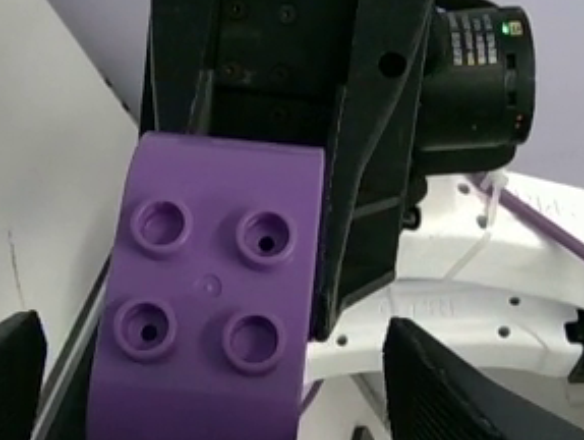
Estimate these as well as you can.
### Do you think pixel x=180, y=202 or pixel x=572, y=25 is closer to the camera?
pixel x=180, y=202

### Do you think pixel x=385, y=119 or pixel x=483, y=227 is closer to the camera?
pixel x=385, y=119

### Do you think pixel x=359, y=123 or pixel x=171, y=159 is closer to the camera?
pixel x=171, y=159

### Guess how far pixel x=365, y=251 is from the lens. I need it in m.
0.231 m

